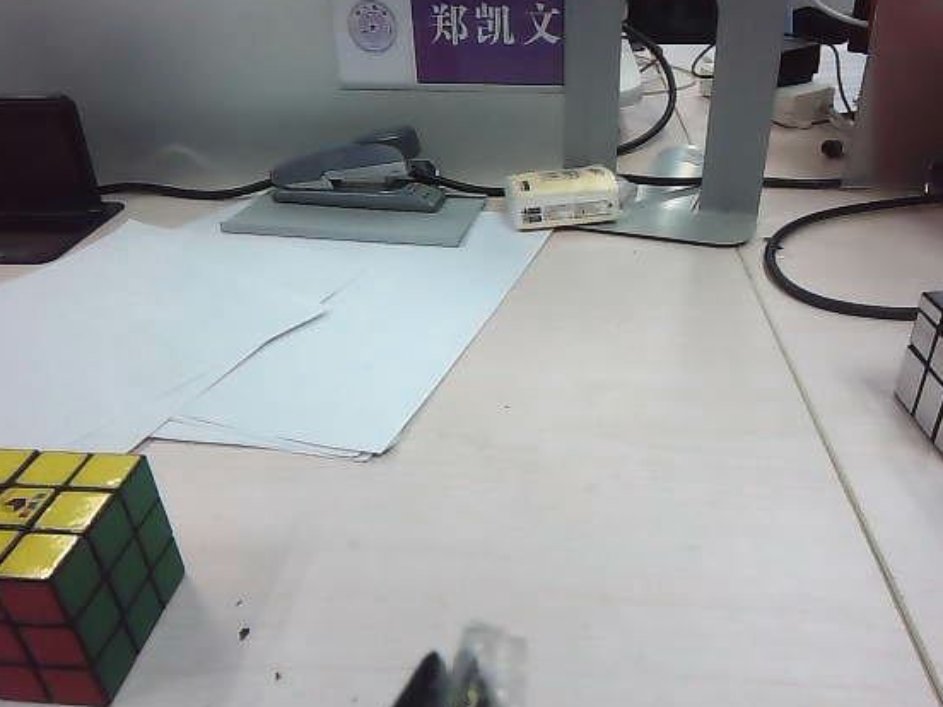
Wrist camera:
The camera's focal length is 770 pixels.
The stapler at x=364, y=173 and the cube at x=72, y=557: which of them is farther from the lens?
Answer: That would be the stapler.
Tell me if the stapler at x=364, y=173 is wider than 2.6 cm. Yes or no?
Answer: Yes.
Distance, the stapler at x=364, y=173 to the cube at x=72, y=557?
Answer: That's roughly 418 mm.
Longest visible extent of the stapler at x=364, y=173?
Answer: 112 mm.
